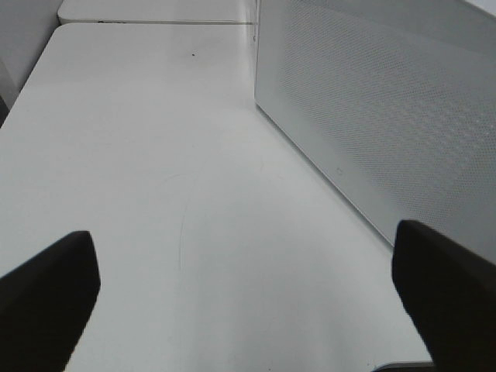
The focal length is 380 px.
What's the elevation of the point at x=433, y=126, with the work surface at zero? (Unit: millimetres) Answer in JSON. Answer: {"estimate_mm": 154}
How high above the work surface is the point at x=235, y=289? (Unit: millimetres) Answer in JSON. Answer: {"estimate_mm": 0}
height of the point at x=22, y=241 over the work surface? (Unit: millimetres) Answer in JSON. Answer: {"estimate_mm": 0}
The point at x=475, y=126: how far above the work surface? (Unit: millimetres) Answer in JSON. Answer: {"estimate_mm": 176}
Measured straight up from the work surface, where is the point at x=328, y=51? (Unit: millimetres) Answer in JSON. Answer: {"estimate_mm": 153}
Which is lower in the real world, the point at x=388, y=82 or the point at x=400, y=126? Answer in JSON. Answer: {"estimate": "point at x=400, y=126"}
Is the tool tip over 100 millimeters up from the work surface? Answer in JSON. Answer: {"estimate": true}
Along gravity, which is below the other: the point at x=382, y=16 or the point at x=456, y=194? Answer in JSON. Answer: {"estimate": "point at x=456, y=194"}
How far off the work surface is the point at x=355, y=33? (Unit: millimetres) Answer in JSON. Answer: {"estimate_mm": 183}
